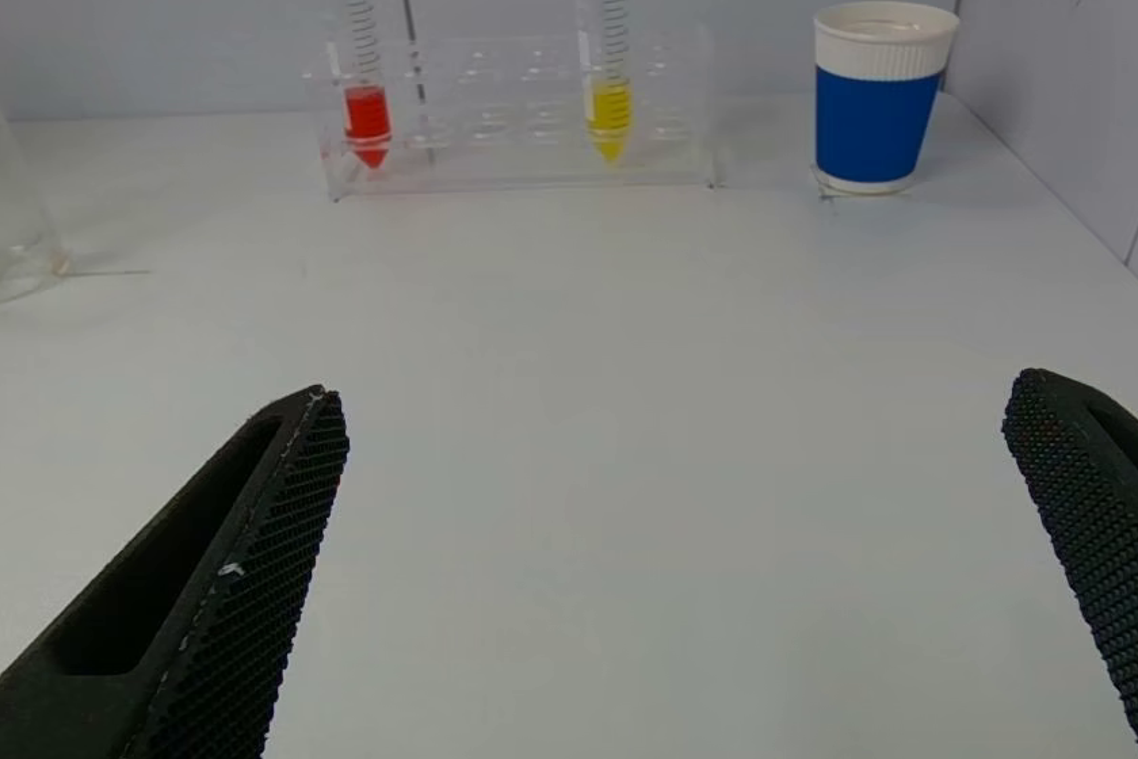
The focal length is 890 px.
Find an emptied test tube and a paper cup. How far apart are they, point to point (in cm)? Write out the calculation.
Emptied test tube: pixel (604, 12), depth ≈ 48.2 cm
Paper cup: pixel (863, 73), depth ≈ 46.9 cm
Offset across the image ≈ 14.4 cm
Depth offset = 48.2 − 46.9 = 1.3 cm
Distance = √(offset across the image² + depth offset²) = √(14.4² + 1.3²) = 14.5 cm
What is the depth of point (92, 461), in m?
0.344
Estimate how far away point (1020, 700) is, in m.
0.245
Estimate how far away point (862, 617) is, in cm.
27.1
